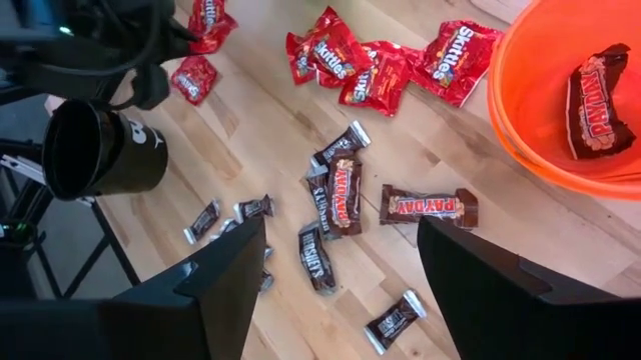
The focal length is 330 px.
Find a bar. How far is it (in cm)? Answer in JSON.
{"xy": [593, 101], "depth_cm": 26.1}
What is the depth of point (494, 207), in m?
0.31
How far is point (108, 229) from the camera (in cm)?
57.9
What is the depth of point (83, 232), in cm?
205.8
